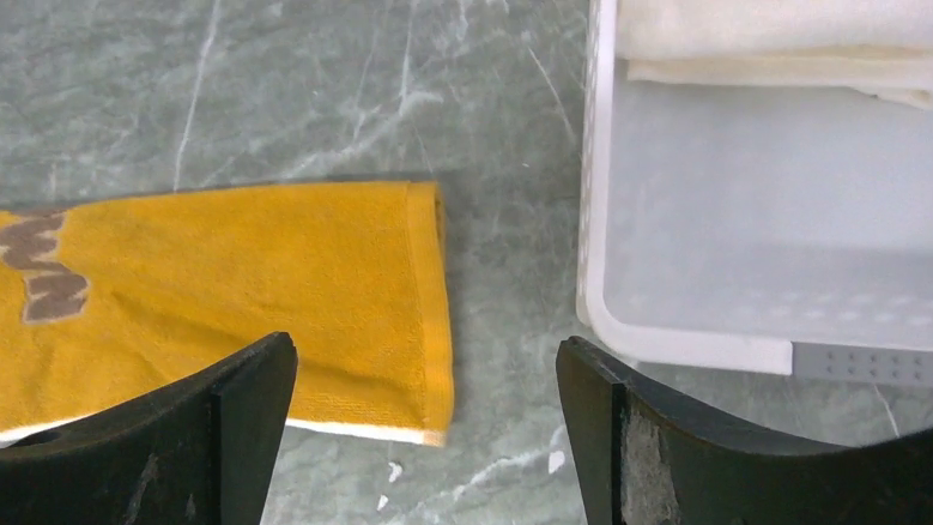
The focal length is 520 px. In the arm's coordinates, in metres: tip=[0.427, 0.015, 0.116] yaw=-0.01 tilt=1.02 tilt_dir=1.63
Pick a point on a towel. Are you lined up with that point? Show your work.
Towel: at (95, 297)
Spot straight below the gripper: (458, 354)
Offset right in the image ≈ -0.186 m
Offset up in the image ≈ 0.027 m
Image right, in the arm's axes = (cos(yaw), sin(yaw)) = (cos(-0.01), sin(-0.01)) = (1.000, -0.010)
Image up, in the arm's axes = (-sin(yaw), cos(yaw)) = (0.010, 1.000)
Move = offset right × image right + offset up × image up = -0.186 × (1.000, -0.010) + 0.027 × (0.010, 1.000) = (-0.186, 0.029) m
Target = tip + move = (0.427, 0.015) + (-0.186, 0.029) = (0.241, 0.044) m
Length of the move = √((-0.186)² + 0.029²) = 0.188 m
Lined up (within 0.02 m)? 0.188 ≥ 0.02, so no
